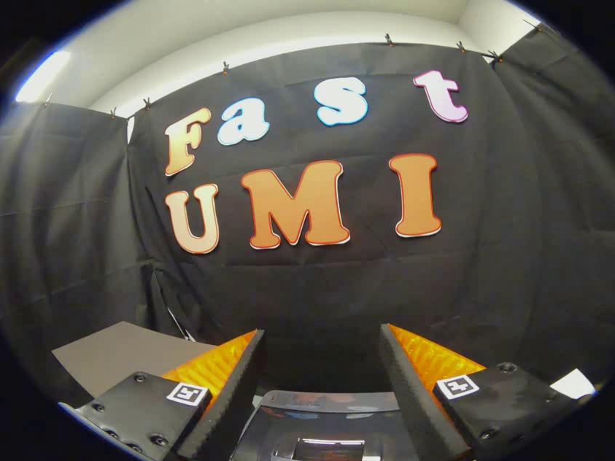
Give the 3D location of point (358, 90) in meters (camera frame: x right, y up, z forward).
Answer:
(0.184, 0.610, 0.724)

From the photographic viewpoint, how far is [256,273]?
2.930ft

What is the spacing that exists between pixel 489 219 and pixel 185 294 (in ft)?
4.548

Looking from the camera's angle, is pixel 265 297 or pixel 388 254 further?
pixel 265 297

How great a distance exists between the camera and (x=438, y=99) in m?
0.654

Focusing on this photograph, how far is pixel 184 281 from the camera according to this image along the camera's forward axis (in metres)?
1.028

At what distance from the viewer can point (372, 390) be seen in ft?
2.705

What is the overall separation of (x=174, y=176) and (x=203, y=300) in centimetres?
67.8

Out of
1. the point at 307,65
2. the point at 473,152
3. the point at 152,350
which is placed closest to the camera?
the point at 152,350

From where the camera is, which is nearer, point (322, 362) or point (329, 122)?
point (329, 122)

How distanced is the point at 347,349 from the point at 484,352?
0.654 m

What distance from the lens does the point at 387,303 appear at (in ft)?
2.554

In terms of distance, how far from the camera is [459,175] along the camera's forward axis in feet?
2.212

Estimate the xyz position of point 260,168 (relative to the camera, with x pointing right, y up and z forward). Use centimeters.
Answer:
(-17.7, 26.4, 84.2)

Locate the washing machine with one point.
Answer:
(325,446)

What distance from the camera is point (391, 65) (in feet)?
2.214

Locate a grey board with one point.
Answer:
[121,355]

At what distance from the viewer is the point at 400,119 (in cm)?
70.2

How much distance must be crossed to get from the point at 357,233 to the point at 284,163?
384 mm
